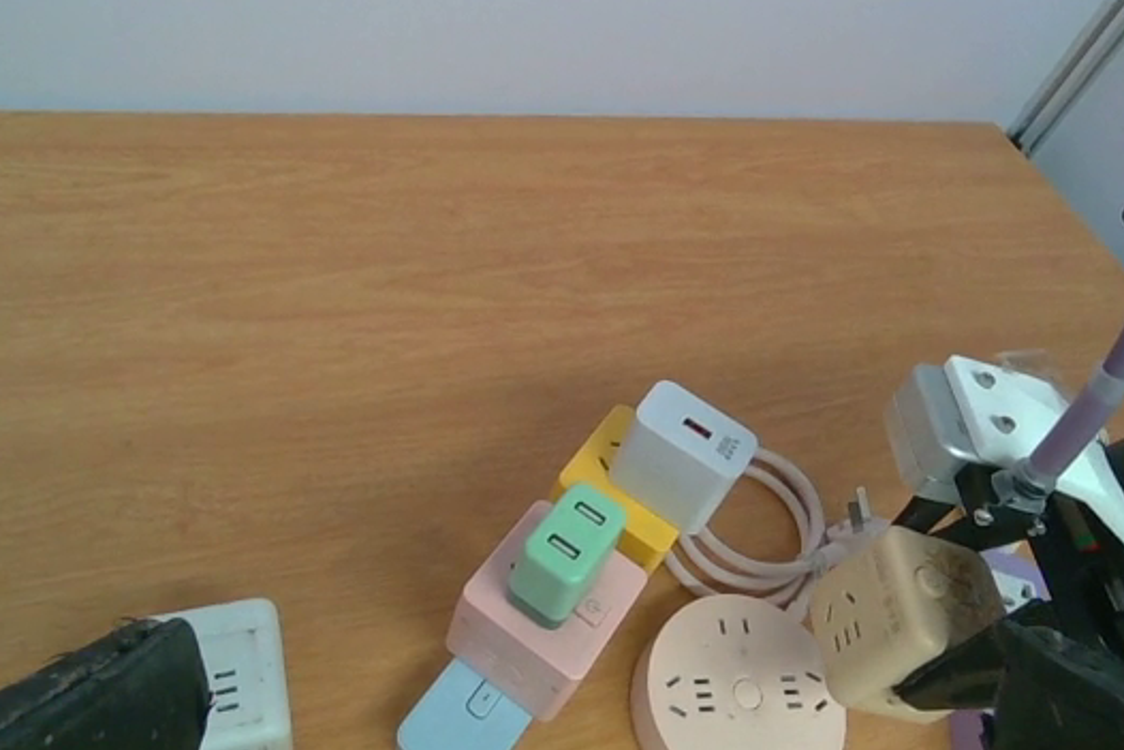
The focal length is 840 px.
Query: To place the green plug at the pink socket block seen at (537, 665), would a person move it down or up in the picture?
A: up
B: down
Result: B
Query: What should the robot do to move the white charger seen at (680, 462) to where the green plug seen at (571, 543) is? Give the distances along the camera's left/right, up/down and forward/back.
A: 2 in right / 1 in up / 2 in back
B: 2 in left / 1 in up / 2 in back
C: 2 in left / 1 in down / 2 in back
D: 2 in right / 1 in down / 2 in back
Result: C
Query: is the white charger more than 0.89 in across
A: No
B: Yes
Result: B
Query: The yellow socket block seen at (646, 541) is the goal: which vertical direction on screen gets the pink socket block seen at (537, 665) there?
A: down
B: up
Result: B
